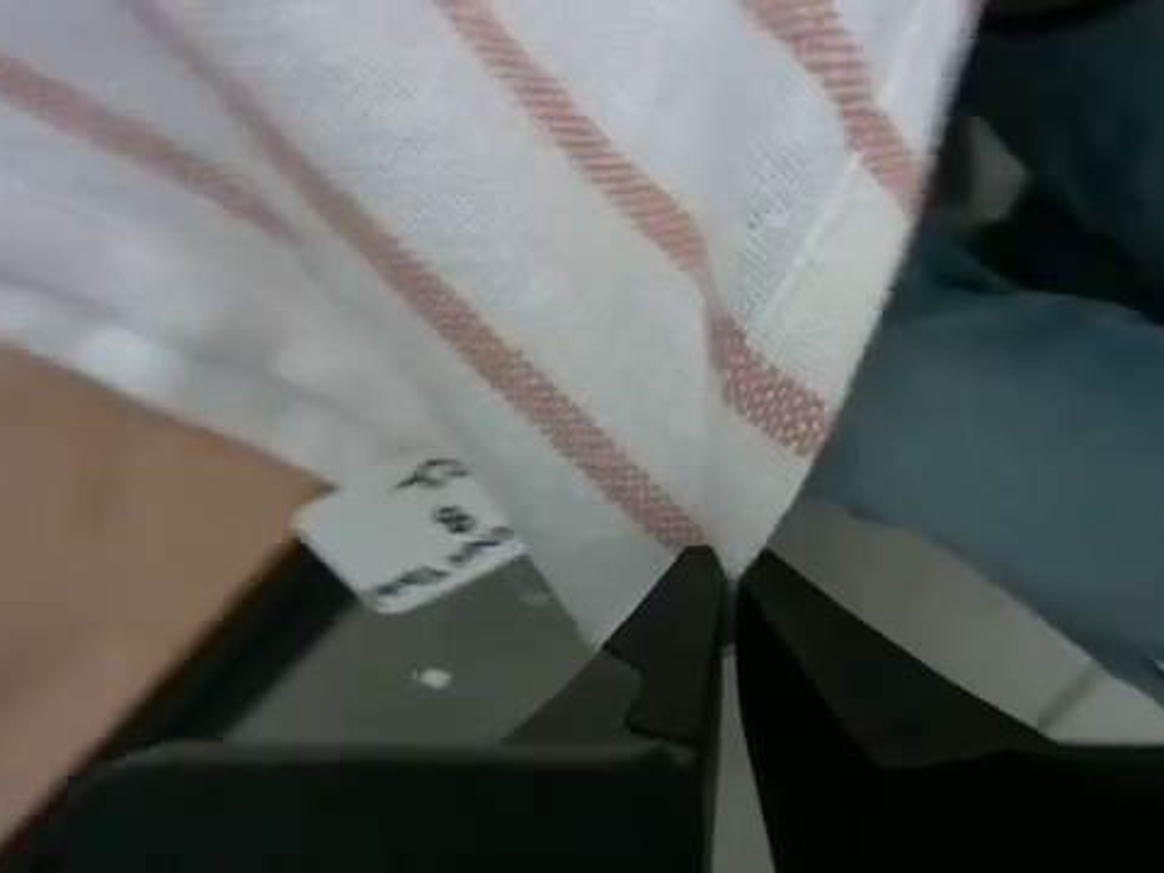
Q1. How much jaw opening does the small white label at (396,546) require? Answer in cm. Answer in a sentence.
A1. The width of the small white label at (396,546) is 3.6 cm.

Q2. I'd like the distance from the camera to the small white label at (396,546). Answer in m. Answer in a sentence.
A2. Measured from the camera, the small white label at (396,546) is 0.161 m away.

